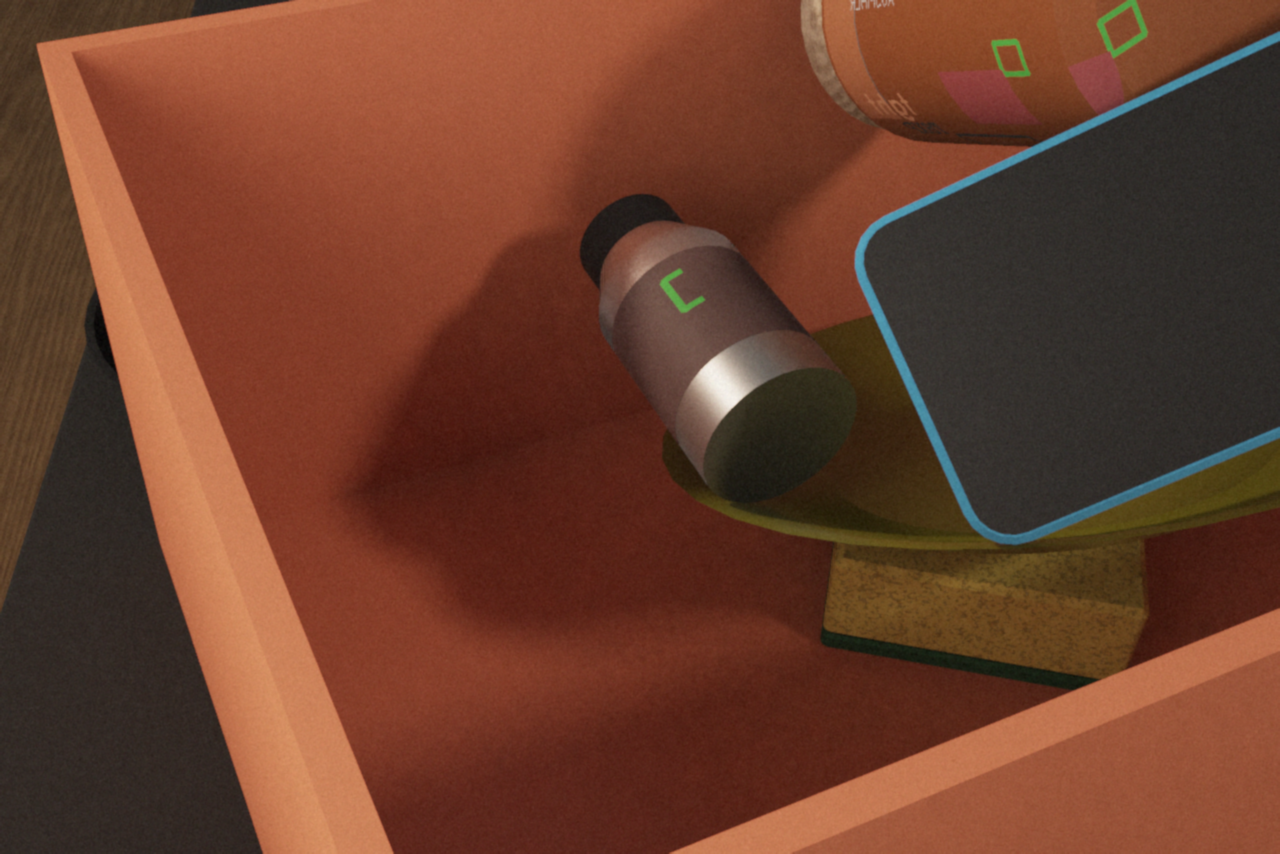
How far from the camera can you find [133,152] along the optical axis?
1.229 ft

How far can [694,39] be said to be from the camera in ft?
1.405

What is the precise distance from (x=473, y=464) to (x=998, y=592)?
0.578 ft

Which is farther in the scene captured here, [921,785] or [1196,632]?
[1196,632]

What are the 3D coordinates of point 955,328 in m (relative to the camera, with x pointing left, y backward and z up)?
(-0.066, -0.317, 0.021)

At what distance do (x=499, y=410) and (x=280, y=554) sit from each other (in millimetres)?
82

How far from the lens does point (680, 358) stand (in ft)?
1.202

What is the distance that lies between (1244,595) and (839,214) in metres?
0.175

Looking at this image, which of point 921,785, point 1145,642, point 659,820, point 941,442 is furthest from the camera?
point 1145,642

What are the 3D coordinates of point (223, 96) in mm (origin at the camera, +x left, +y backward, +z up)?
(104, -376, 82)

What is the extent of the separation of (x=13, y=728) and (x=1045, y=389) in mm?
291

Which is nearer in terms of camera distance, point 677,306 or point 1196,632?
point 677,306

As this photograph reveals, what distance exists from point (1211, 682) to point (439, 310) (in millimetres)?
275

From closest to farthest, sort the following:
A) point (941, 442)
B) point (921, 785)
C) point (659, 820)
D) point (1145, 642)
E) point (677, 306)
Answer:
1. point (921, 785)
2. point (941, 442)
3. point (677, 306)
4. point (659, 820)
5. point (1145, 642)

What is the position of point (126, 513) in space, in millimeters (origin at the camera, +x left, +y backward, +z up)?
(162, -477, -27)

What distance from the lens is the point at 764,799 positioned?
0.405 m

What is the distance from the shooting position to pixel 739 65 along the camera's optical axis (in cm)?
44.1

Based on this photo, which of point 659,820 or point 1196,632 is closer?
point 659,820

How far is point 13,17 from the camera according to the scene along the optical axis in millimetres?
2276

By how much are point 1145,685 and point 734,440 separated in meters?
0.147

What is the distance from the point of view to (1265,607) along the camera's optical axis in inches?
18.28

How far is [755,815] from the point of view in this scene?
401 mm

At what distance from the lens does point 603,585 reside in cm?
45.9
